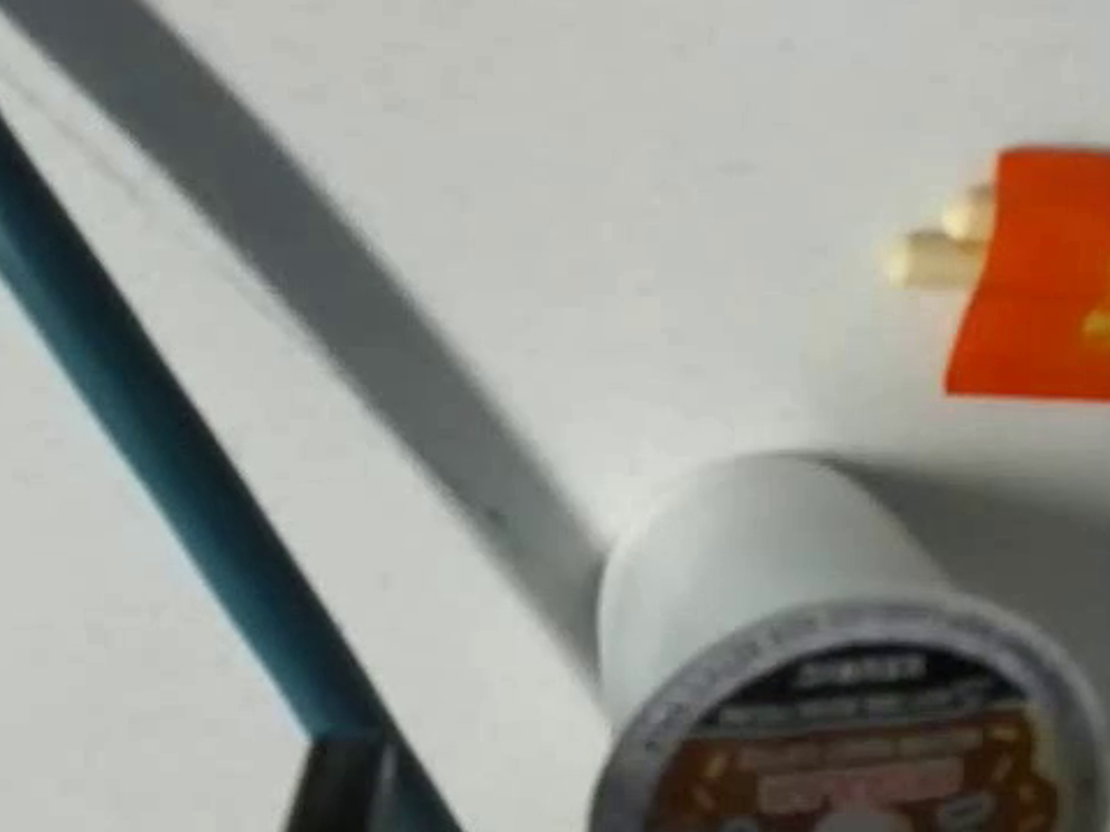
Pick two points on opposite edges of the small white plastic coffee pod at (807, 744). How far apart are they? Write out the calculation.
Actual size: about 4.6 cm
Opposite edges: (615, 730), (1105, 768)
Size in pixels = sqrt((1105 - 615)^2 + (768 - 730)^2) = 491 px
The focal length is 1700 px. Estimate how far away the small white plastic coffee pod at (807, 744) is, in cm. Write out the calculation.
Depth = focal length * actual size / size in pixels = 1700 * 4.6 / 491 = 15.9 cm
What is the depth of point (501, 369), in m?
0.18
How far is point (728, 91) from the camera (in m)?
0.17
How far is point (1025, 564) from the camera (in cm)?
19.8
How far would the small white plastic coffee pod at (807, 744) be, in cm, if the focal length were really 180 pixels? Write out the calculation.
Depth = focal length * actual size / size in pixels = 180 * 4.6 / 491 = 1.7 cm
